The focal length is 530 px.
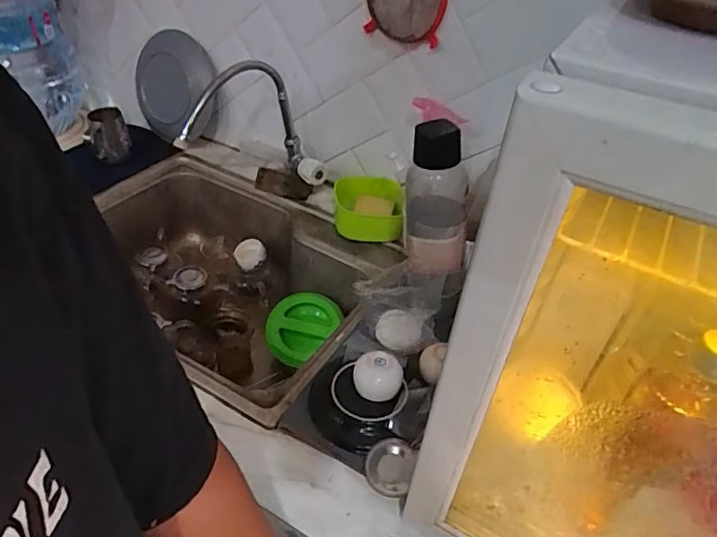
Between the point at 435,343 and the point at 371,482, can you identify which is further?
the point at 435,343

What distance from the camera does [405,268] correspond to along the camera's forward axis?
0.720m

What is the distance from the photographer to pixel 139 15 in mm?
1209

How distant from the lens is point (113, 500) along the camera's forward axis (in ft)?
0.894

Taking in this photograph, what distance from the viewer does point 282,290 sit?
1019mm

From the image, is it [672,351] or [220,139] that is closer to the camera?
[672,351]

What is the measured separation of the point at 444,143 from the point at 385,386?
0.294m

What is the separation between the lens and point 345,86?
3.012ft

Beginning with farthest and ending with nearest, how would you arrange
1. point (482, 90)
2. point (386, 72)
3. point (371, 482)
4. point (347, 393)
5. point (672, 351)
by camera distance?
point (386, 72) > point (482, 90) > point (347, 393) > point (371, 482) > point (672, 351)

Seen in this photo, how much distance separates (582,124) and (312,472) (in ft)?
1.618

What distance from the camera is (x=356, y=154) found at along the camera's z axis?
978mm

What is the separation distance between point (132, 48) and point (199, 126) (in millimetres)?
306

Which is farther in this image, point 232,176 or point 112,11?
point 112,11

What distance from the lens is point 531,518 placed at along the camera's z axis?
446 mm

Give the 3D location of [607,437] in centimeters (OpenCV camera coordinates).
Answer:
(17.9, 12.2, 38.4)

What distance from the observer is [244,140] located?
111.8 cm

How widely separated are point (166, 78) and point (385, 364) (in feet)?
2.703

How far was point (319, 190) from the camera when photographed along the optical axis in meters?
1.042

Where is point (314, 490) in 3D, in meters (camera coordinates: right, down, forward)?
(-0.049, 0.249, 0.588)

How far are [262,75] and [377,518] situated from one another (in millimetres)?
793

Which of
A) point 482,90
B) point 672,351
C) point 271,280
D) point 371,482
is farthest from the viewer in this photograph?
point 271,280

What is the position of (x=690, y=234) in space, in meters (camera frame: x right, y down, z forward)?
(0.258, -0.026, 0.416)

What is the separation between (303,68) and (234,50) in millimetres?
211
